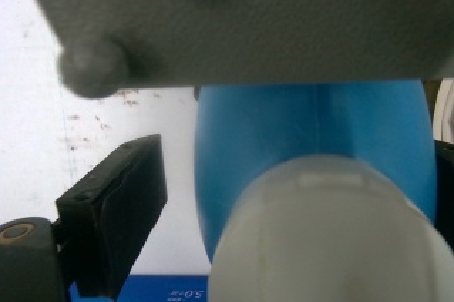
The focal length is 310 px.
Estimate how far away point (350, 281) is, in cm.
5.1
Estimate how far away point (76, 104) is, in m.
0.30
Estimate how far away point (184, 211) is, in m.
0.32
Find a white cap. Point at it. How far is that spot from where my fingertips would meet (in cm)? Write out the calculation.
Where the fingertips would meet: at (281, 152), depth ≈ 11.4 cm
White cap: at (329, 240), depth ≈ 5.3 cm
Ahead = object depth - fingertip depth = 5.3 - 11.4 = -6.1 cm
Right of the fingertips ≈ 0.3 cm
Down from the fingertips ≈ 1.1 cm
Straight-line distance = √(ahead² + right² + down²) = √((-6.1)² + 0.3² + 1.1²) = 6.2 cm
